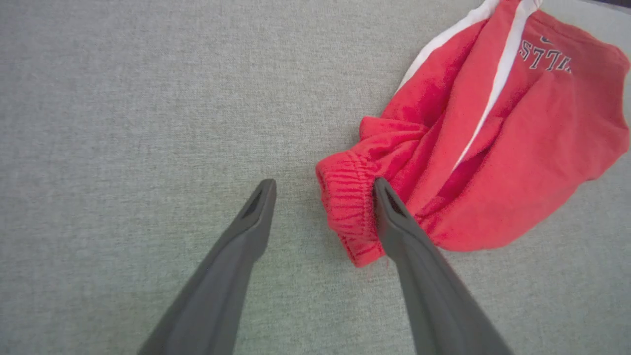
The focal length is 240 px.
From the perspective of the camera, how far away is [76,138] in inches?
4.99

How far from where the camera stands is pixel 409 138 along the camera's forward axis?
13.7 cm

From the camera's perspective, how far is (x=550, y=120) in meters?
0.156

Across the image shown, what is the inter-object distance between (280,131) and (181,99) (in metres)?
0.061

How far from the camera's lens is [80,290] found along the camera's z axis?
110 millimetres

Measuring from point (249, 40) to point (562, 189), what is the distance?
0.726 ft

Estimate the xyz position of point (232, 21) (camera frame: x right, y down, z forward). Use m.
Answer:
(-0.057, -0.102, 0.166)

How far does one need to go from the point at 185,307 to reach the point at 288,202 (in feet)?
0.274

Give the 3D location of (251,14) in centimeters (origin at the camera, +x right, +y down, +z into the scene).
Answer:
(-4.5, -11.1, 17.1)

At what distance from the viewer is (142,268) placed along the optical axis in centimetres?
11.7

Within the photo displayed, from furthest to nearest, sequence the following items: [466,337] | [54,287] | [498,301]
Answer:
[498,301] > [54,287] > [466,337]

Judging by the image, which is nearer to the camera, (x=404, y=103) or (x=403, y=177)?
(x=403, y=177)

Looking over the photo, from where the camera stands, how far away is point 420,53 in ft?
0.568

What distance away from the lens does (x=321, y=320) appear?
0.125 m

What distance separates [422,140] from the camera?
13.3 cm

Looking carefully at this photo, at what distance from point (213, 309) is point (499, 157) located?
0.159 metres

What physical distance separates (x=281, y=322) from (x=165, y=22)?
0.649ft

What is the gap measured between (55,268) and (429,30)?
0.961ft

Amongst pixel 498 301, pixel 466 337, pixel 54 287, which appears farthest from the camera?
pixel 498 301

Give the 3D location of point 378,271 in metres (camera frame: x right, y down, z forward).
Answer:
(0.036, 0.059, 0.135)

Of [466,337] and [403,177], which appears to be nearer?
[466,337]

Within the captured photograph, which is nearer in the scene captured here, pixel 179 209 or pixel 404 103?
pixel 179 209

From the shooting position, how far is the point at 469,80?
0.488ft
